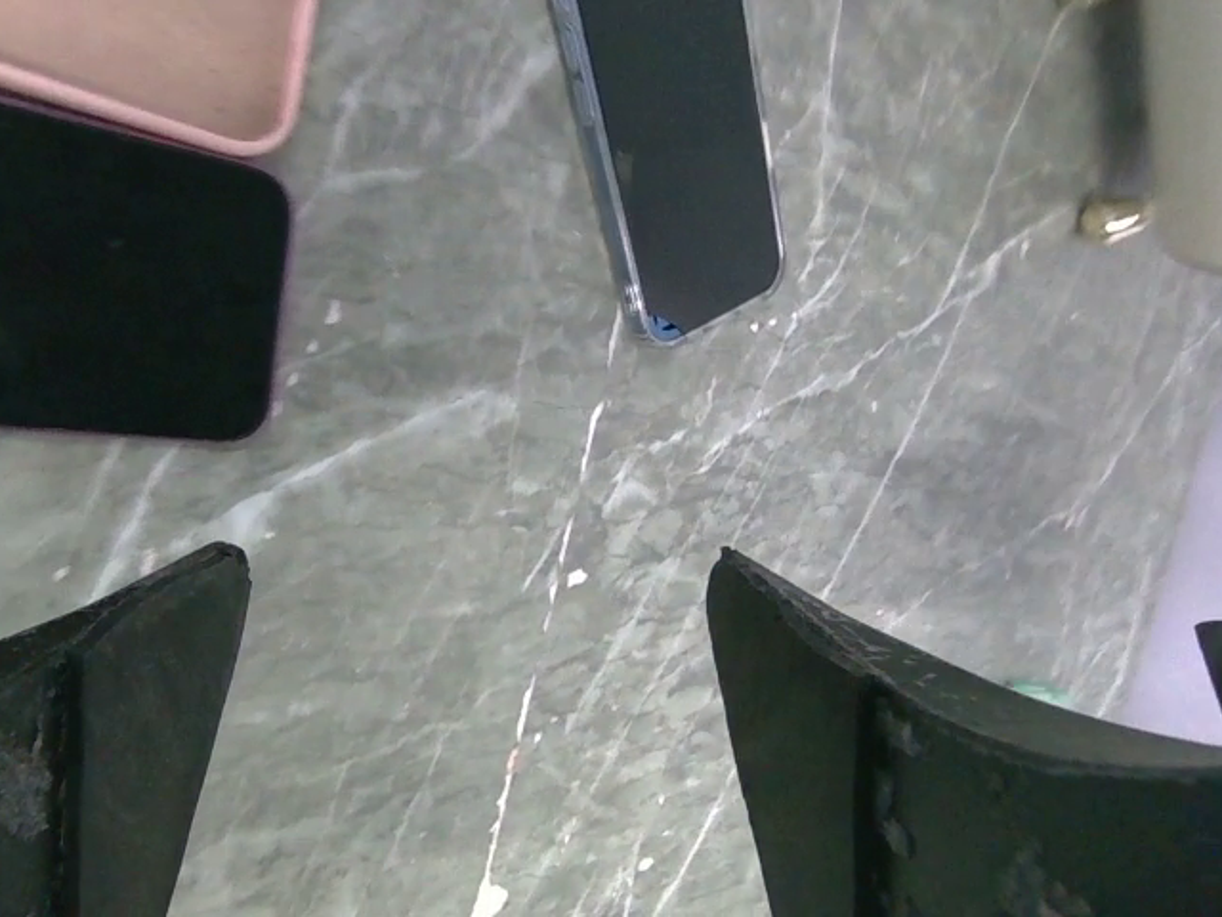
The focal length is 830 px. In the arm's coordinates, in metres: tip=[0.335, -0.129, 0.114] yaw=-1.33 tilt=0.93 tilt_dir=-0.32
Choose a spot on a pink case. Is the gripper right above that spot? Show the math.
Pink case: at (180, 71)
Spot straight below the gripper: (281, 482)
Offset right in the image ≈ -0.026 m
Offset up in the image ≈ 0.101 m
Image right, in the arm's axes = (cos(yaw), sin(yaw)) = (cos(-1.33), sin(-1.33)) = (0.238, -0.971)
Image up, in the arm's axes = (-sin(yaw), cos(yaw)) = (0.971, 0.238)
Move = offset right × image right + offset up × image up = -0.026 × (0.238, -0.971) + 0.101 × (0.971, 0.238) = (0.092, 0.049) m
Goal = tip + move = (0.335, -0.129) + (0.092, 0.049) = (0.427, -0.080) m
Length of the move = √(0.092² + 0.049²) = 0.104 m
Lined up (within 0.02 m)? 0.104 ≥ 0.02, so no
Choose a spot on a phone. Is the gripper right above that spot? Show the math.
Phone: at (663, 90)
Spot straight below the gripper: (281, 482)
Offset right in the image ≈ 0.121 m
Offset up in the image ≈ 0.121 m
Image right, in the arm's axes = (cos(yaw), sin(yaw)) = (cos(-1.33), sin(-1.33)) = (0.238, -0.971)
Image up, in the arm's axes = (-sin(yaw), cos(yaw)) = (0.971, 0.238)
Move = offset right × image right + offset up × image up = 0.121 × (0.238, -0.971) + 0.121 × (0.971, 0.238) = (0.146, -0.089) m
Goal = tip + move = (0.335, -0.129) + (0.146, -0.089) = (0.481, -0.218) m
Length of the move = √(0.146² + (-0.089)²) = 0.171 m
Lined up (within 0.02 m)? 0.171 ≥ 0.02, so no
